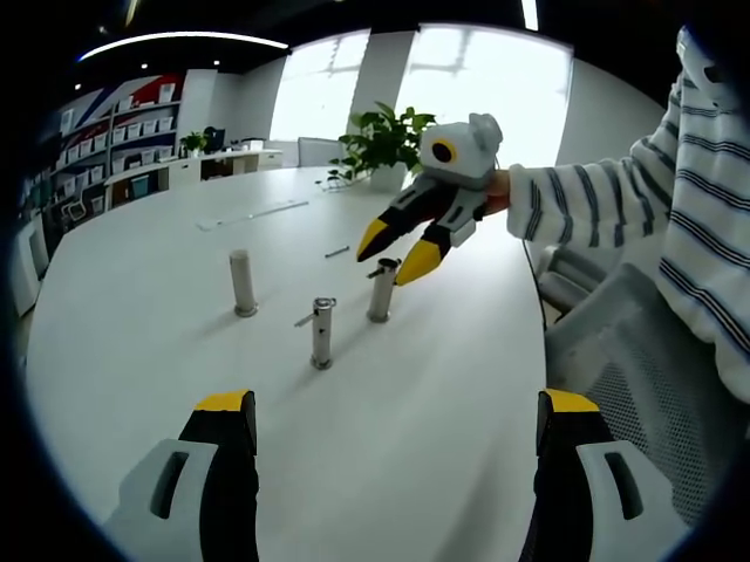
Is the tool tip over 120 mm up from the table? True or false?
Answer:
false
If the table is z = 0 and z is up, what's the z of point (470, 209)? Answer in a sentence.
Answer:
It's 129 mm up.
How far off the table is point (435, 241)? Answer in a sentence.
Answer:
Its height is 95 mm.
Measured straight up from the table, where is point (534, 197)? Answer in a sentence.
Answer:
Its height is 162 mm.
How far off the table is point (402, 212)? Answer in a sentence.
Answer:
It's 106 mm up.
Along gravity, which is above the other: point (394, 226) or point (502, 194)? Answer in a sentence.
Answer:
It's point (502, 194).
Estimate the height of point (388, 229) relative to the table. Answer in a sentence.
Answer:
It's 88 mm up.
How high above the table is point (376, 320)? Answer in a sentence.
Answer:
It's 0 mm up.
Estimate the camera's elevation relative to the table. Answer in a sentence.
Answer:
The camera is at 168 mm.
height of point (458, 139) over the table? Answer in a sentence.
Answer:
It's 194 mm up.
